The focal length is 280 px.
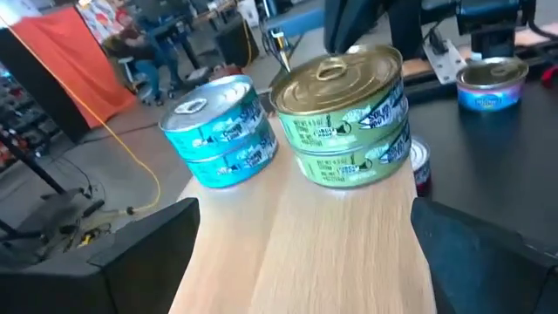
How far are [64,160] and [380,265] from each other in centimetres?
461.2

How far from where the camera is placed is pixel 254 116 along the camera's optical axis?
8.83 inches

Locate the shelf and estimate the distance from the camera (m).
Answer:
(349, 235), 0.160 m

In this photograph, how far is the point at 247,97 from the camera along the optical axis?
0.221 m

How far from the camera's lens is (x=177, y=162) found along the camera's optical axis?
261.3 cm

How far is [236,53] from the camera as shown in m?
4.046

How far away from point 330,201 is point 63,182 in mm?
3856

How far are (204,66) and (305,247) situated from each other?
15.186 ft

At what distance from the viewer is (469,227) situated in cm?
7.8

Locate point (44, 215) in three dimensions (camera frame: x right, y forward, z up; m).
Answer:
(-2.162, 2.541, -0.511)

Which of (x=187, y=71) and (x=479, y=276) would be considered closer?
(x=479, y=276)

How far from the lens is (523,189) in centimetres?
29.9

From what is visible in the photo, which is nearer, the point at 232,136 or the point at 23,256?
the point at 232,136

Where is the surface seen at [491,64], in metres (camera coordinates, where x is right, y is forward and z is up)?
(0.322, 0.429, 0.147)

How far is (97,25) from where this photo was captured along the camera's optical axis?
12.999ft

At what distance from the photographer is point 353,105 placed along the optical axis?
158 mm

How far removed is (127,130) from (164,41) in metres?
1.466

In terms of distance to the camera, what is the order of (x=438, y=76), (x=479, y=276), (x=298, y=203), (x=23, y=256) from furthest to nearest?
(x=23, y=256), (x=438, y=76), (x=298, y=203), (x=479, y=276)
